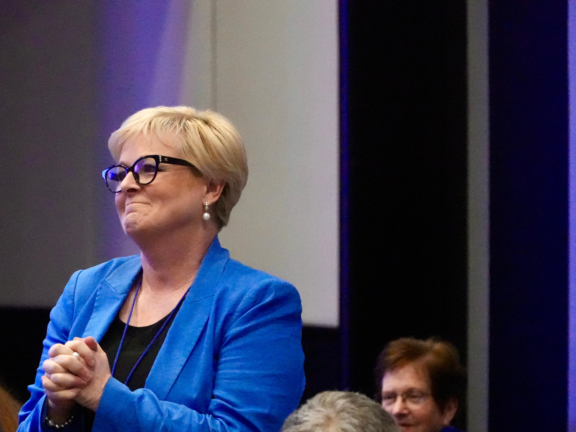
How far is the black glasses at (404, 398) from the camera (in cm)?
921.8
